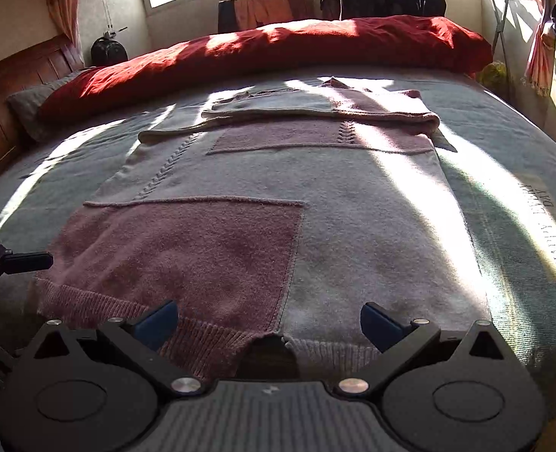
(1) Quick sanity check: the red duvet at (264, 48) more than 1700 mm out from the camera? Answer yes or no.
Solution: no
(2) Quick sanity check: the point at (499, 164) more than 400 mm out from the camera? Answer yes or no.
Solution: no
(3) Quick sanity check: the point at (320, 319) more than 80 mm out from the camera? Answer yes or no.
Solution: yes
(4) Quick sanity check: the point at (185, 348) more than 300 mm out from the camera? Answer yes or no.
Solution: no
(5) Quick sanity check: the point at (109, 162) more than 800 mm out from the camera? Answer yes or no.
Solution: no
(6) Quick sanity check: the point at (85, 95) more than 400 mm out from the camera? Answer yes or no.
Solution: yes
